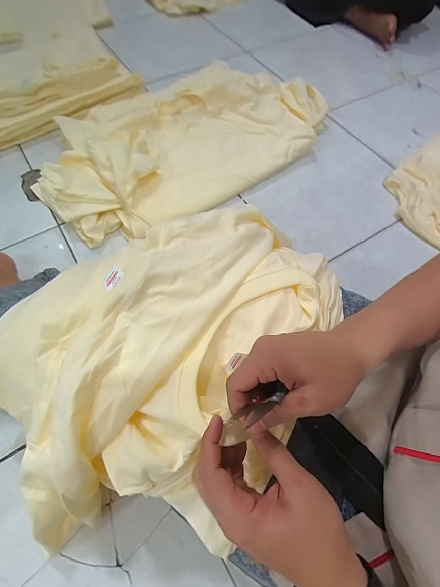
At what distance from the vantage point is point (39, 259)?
604 millimetres

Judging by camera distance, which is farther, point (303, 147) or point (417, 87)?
point (417, 87)

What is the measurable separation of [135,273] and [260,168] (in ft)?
1.685

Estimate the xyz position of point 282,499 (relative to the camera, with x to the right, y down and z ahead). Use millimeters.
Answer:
(47, 153, 215)

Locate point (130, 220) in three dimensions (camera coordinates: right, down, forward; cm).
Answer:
(-18.6, -15.2, 59.9)

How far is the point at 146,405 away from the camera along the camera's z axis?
309 mm

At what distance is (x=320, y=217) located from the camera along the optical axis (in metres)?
0.678

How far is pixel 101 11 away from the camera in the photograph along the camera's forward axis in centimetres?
108.7

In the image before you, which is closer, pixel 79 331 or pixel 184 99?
pixel 79 331

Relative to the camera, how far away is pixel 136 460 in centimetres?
28.8

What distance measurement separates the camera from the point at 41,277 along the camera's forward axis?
55.2cm

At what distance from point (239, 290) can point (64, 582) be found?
466mm

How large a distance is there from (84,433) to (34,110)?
82.1cm

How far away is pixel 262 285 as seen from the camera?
33.5 cm

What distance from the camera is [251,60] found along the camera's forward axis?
0.972 metres

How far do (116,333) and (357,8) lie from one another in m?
1.532

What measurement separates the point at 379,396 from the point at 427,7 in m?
1.364

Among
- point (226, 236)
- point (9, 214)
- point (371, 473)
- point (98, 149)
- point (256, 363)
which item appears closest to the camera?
point (256, 363)

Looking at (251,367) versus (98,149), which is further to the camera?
(98,149)

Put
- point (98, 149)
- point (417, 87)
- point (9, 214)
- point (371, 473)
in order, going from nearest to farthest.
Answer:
point (371, 473)
point (98, 149)
point (9, 214)
point (417, 87)

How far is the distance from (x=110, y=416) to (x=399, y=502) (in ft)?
0.904

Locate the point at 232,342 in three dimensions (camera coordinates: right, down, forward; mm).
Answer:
(15, 57, 332)

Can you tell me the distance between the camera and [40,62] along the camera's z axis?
793 millimetres
